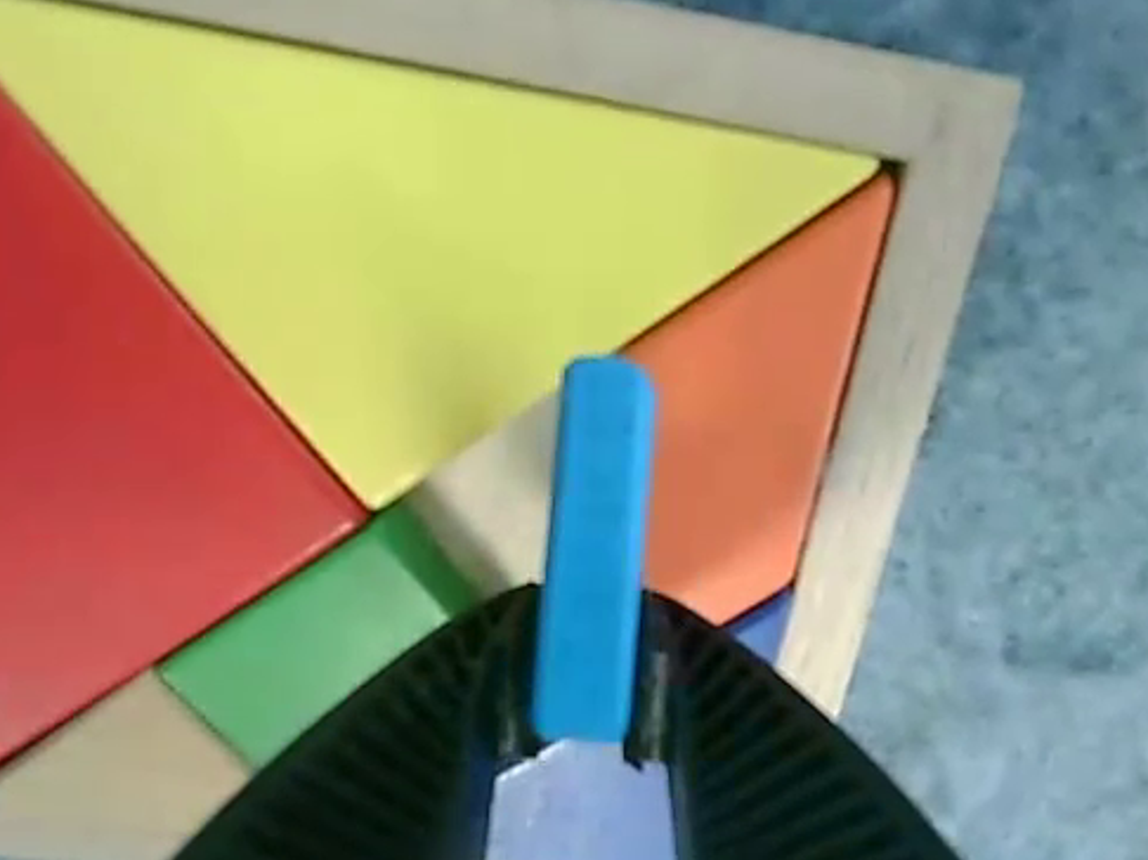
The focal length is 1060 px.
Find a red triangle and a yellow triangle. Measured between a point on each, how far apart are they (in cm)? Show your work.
Red triangle: at (67, 445), depth ≈ 12.0 cm
Yellow triangle: at (386, 209), depth ≈ 11.2 cm
Gap in the image plane ≈ 4.5 cm
Depth gap = 12.0 − 11.2 = 0.8 cm
Distance = √(gap in the image plane² + depth gap²) = √(4.5² + 0.8²) = 4.6 cm
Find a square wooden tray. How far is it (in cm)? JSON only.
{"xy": [457, 15], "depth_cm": 10.6}
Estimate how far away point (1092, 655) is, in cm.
14.4
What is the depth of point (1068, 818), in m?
0.153
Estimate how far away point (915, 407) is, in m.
0.122
